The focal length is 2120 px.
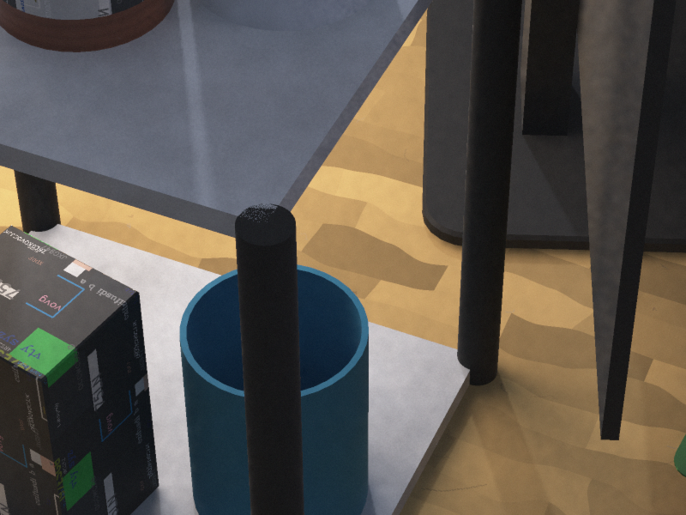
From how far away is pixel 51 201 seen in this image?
3.653 ft

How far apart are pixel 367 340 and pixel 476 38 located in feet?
0.454

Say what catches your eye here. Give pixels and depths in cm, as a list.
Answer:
- mug (322, 405): 90.5 cm

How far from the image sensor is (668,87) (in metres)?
1.208

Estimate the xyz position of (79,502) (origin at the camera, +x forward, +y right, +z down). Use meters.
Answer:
(0.940, -0.117, 0.108)

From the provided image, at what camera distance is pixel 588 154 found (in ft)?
3.425

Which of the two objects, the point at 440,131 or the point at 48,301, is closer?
the point at 48,301

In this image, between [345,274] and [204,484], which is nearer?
[204,484]

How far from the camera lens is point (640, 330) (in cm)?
108.4

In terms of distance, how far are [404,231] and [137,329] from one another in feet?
0.834

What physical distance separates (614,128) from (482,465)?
0.197 metres

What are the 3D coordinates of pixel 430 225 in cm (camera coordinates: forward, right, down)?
(113.2, 4.6, -1.7)

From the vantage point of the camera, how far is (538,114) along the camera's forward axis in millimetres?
1168

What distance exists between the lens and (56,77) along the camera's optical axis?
766 millimetres

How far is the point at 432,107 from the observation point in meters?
1.196

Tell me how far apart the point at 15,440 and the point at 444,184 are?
32.8 cm

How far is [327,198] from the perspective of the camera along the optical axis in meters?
1.157

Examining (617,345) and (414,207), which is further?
(414,207)
